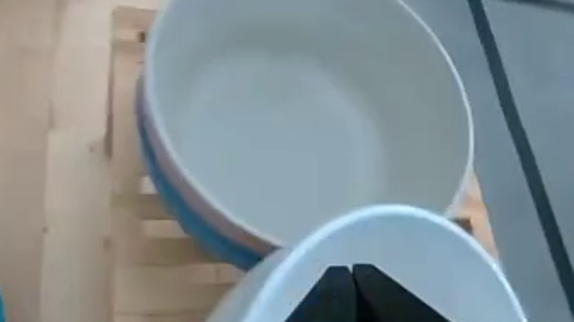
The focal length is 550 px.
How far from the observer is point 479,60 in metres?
2.054

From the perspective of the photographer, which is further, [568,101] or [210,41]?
[568,101]

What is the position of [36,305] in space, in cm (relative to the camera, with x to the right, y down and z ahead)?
(-19.3, 11.2, 41.9)

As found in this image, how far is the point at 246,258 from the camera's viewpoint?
0.252 m

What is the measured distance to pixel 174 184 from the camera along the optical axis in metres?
0.241

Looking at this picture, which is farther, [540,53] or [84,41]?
[540,53]

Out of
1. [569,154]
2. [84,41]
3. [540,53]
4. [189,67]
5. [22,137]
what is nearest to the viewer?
[189,67]

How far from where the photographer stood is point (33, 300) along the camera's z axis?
0.420 meters

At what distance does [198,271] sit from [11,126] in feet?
0.907

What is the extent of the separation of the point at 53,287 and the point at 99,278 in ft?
0.115

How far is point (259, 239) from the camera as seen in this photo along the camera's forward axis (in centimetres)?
22.5

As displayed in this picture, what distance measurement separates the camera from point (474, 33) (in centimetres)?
211.7

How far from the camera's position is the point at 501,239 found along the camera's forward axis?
66.61 inches

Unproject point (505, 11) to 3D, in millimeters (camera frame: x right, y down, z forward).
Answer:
(885, -606, 2247)

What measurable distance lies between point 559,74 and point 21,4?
211.4 cm

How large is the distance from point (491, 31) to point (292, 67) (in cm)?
203.9

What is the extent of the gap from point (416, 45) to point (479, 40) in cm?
195.8

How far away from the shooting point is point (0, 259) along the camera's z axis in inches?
16.79

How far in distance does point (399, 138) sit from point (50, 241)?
29.8 centimetres

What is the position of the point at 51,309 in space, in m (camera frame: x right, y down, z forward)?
(-0.183, 0.115, 0.422)

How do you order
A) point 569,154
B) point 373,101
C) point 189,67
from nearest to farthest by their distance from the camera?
point 189,67 < point 373,101 < point 569,154

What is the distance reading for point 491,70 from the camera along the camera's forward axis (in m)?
2.050

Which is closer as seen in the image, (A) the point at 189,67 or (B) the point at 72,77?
(A) the point at 189,67
